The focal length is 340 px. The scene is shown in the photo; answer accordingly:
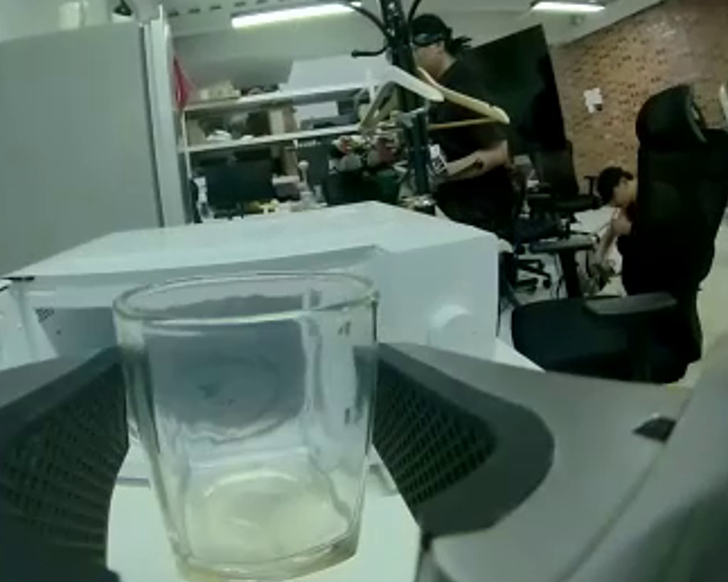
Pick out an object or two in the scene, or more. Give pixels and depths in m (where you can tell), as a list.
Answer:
- cup (246, 375)
- microwave (280, 262): 0.206 m

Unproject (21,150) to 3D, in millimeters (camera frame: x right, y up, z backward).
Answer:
(-725, 257, -445)

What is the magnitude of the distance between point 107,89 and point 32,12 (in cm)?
78.6

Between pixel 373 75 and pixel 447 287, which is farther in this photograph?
pixel 373 75

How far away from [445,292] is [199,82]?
3.715 metres

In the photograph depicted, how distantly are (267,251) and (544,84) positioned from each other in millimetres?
2131

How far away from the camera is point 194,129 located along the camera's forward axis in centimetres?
272.7

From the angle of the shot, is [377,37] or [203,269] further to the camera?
[377,37]

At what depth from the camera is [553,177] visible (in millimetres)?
3236

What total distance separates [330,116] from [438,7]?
1.749 m

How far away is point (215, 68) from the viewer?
2790 millimetres

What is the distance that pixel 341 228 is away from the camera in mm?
308

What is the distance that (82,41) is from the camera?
0.420 metres

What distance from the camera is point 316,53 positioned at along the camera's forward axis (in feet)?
10.086

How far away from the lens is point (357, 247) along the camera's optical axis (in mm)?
240

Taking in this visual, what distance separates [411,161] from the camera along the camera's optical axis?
77.2cm

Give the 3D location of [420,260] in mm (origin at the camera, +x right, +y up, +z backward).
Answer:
(44, 23, -278)

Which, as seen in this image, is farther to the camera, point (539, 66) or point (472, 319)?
point (539, 66)
